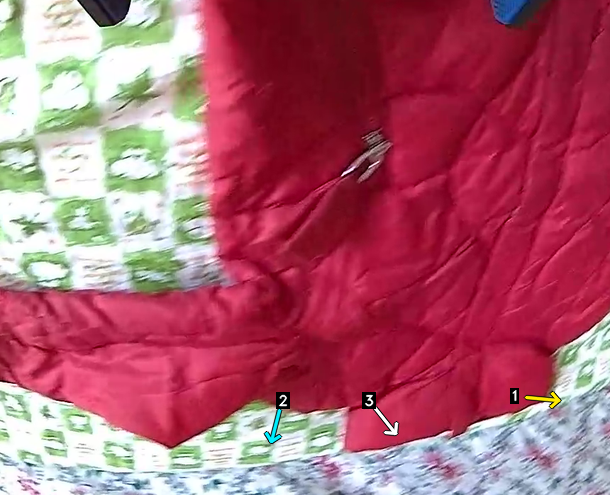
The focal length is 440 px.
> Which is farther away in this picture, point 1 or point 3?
Point 1
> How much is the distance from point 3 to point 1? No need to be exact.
31 cm
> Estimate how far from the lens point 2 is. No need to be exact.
49 cm
